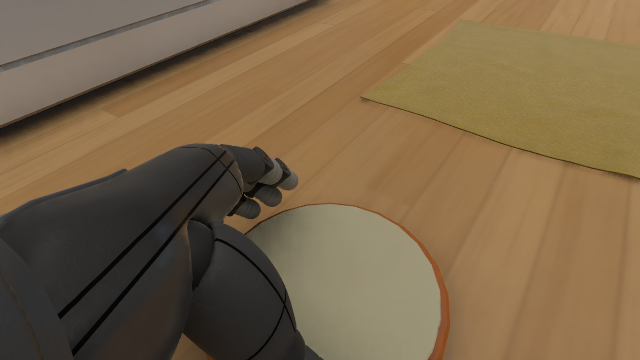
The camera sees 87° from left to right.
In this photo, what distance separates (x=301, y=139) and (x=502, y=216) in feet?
0.545

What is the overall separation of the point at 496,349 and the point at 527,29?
45.7cm

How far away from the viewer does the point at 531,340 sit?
157 millimetres

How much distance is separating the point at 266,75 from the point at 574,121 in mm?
313

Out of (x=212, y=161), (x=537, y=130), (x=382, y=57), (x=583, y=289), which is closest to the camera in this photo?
(x=212, y=161)

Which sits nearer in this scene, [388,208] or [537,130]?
[388,208]

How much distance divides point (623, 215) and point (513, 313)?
11.0cm

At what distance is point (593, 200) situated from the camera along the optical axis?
219mm

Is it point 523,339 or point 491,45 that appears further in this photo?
point 491,45

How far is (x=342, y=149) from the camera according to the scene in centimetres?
28.0

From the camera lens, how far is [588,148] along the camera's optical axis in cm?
25.8

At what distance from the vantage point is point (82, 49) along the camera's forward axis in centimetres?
35.0

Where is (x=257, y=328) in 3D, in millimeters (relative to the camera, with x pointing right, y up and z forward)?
(-14, -34, 78)

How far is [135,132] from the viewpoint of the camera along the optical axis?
1.059 ft

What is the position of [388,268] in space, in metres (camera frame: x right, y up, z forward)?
(0.032, -0.041, 0.155)

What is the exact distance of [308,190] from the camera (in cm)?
24.5

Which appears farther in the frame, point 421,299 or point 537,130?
point 537,130

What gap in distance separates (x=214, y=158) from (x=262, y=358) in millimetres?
57

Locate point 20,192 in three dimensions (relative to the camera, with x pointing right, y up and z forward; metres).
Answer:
(-0.237, -0.010, 0.266)

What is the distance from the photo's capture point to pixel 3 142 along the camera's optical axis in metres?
0.325

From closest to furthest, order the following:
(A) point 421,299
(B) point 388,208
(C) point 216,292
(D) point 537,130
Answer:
(C) point 216,292 → (A) point 421,299 → (B) point 388,208 → (D) point 537,130

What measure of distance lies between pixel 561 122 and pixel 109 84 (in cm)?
48.7

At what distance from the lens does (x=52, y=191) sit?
264 mm
